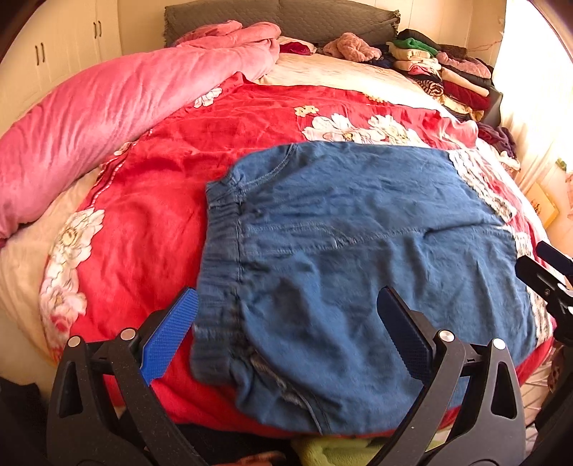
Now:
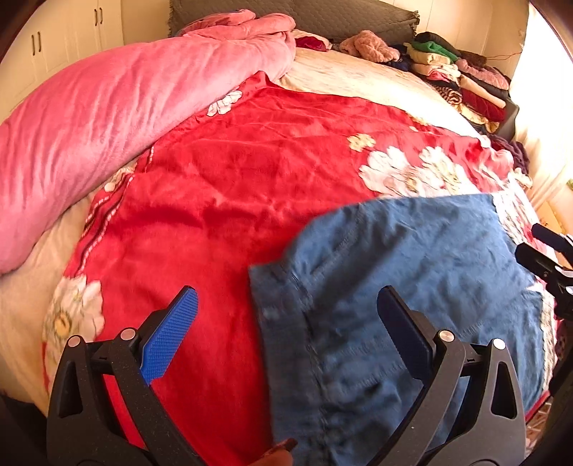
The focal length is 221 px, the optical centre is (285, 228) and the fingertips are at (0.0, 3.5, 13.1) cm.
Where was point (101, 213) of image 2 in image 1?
[110, 167]
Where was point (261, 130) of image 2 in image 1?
[232, 111]
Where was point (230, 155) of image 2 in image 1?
[205, 124]
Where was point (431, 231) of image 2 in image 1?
[355, 159]
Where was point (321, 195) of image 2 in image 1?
[267, 144]
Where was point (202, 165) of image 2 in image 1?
[184, 132]
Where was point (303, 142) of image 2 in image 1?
[258, 113]
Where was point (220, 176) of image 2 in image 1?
[196, 137]
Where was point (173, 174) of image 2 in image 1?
[165, 139]
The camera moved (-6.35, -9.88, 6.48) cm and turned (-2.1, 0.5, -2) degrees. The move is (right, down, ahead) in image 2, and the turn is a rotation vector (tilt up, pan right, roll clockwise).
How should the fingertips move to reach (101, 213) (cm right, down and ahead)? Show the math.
In image 1: (110, 167)
Lens distortion: too large to triangulate
Depth by eye ≈ 19.1 cm
Right of the camera ≈ -21.7 cm
Down from the camera ≈ -1.7 cm
From the fingertips = (right, down, depth) - fingertips = (-21.7, -1.7, 19.1) - (0.0, 3.5, 13.1) = (-21.7, -5.2, 6.0) cm
If I closed now, would that point be between the fingertips? no
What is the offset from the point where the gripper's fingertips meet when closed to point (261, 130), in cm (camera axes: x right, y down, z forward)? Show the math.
In image 1: (232, 111)
Lens distortion: too large to triangulate
Depth by eye ≈ 30.5 cm
Right of the camera ≈ -3.6 cm
Down from the camera ≈ -14.5 cm
From the fingertips = (right, down, depth) - fingertips = (-3.6, -14.5, 30.5) - (0.0, 3.5, 13.1) = (-3.6, -18.0, 17.4) cm
If I closed now, would that point be between the fingertips? no
